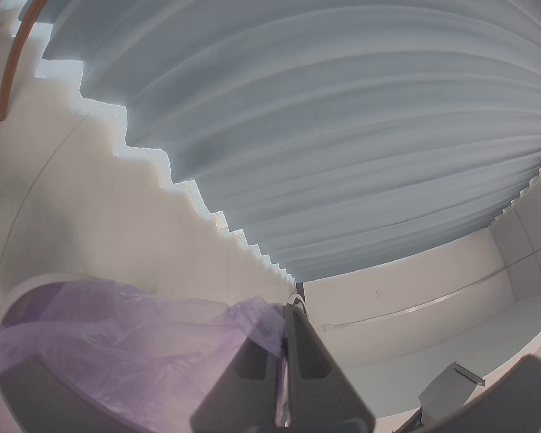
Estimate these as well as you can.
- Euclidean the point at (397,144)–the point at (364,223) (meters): 0.52
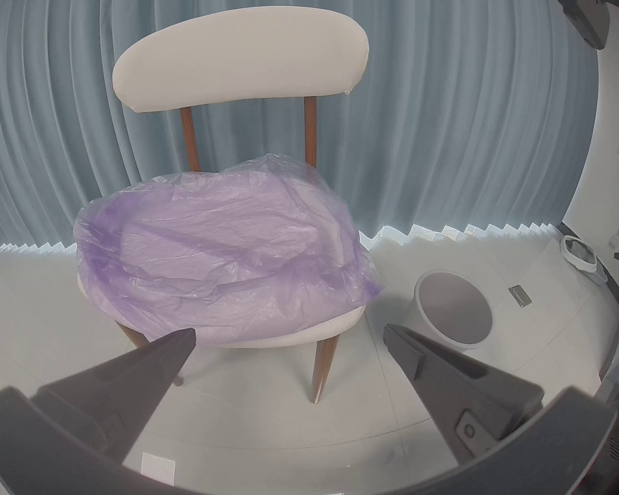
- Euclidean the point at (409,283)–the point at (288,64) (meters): 0.81
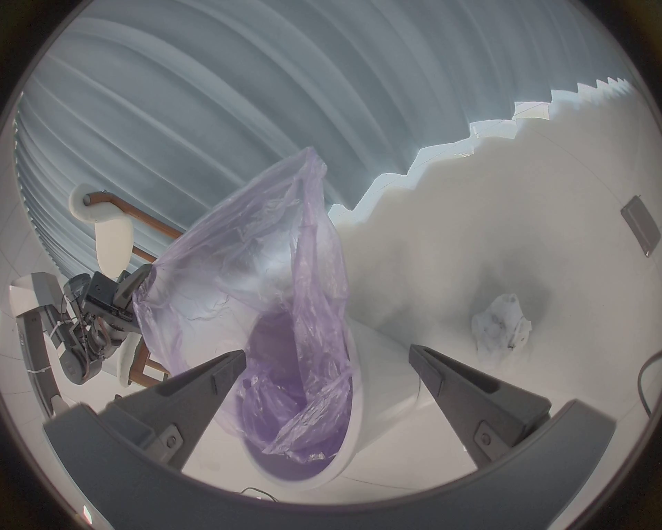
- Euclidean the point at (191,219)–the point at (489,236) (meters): 1.01
